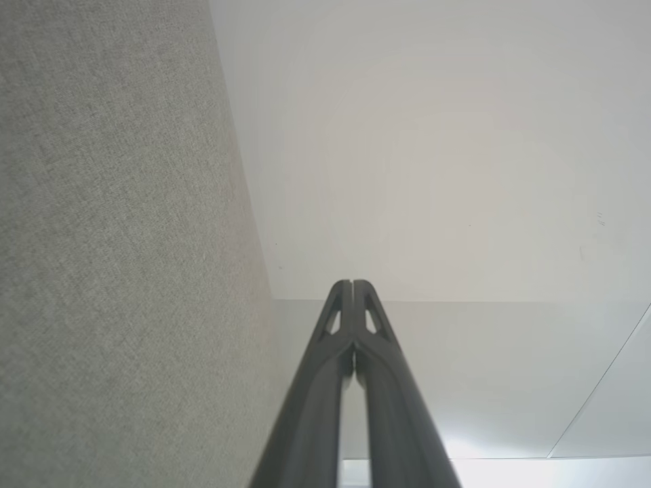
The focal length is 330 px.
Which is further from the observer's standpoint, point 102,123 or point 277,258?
point 277,258

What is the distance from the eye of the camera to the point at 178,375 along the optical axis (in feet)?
0.799

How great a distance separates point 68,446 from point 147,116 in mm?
176

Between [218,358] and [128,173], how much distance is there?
180mm

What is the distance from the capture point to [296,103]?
557 millimetres

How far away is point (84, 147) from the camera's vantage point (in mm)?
161

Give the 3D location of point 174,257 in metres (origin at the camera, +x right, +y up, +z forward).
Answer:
(-0.102, -0.009, 0.237)

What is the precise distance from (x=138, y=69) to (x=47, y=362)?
159 millimetres

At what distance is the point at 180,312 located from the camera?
0.243 meters

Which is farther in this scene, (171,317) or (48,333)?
(171,317)

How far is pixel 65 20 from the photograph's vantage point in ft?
0.486

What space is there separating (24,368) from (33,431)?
0.028m

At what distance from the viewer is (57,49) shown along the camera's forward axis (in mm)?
146

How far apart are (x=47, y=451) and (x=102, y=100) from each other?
16.2cm

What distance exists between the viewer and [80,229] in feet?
0.529

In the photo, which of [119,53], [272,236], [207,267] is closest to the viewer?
[119,53]

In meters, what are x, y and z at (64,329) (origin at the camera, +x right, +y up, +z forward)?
(-0.114, -0.037, 0.155)

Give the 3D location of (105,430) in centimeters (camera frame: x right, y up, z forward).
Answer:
(-11.3, -9.6, 18.1)

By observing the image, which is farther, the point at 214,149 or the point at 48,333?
the point at 214,149

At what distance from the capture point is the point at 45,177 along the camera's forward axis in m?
0.143

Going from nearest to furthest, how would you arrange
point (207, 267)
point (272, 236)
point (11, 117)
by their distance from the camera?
point (11, 117) < point (207, 267) < point (272, 236)

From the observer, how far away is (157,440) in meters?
0.222

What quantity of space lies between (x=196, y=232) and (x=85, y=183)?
0.357 feet
